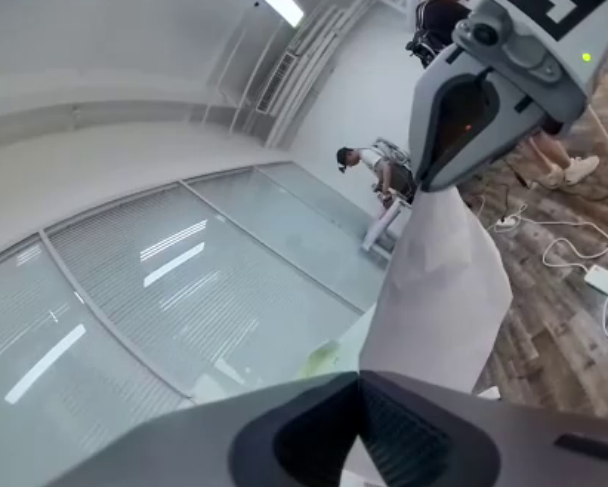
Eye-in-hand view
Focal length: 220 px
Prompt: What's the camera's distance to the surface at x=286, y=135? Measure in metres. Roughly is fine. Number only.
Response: 3.25

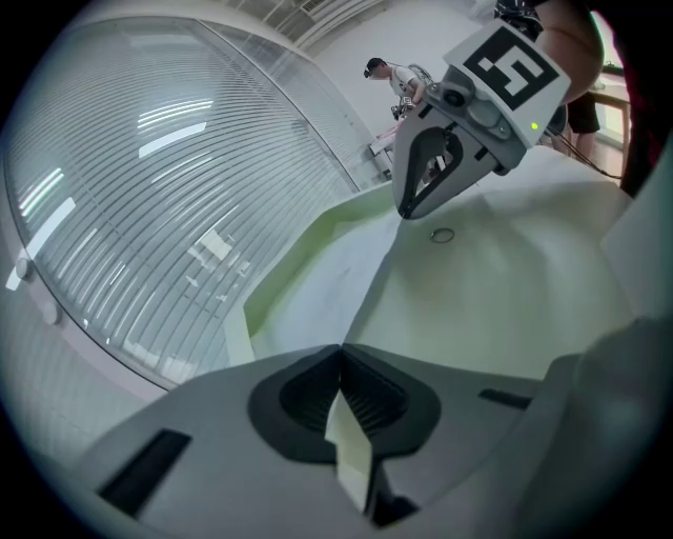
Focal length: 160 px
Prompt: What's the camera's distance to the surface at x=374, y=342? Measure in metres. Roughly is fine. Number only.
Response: 0.14

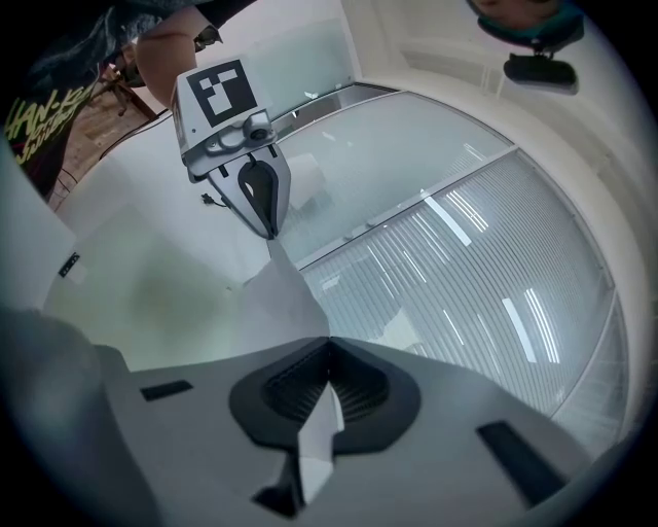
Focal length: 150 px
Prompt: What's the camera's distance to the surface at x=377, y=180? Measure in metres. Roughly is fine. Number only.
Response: 0.55

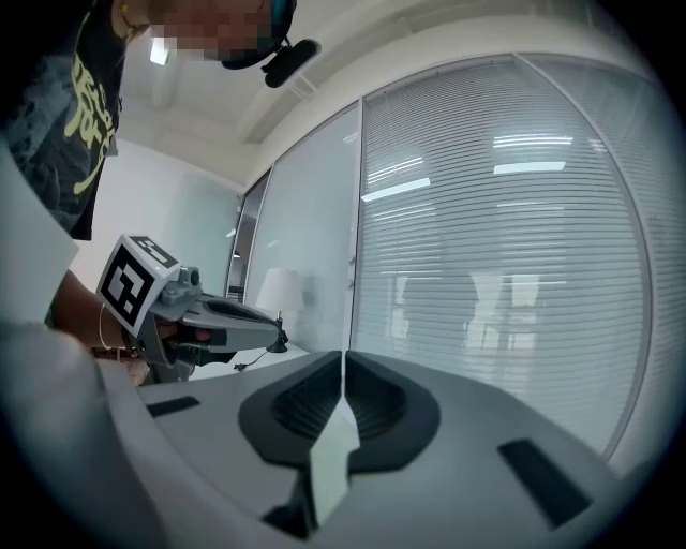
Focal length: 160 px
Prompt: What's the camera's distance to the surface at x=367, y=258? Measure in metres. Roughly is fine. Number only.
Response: 0.54

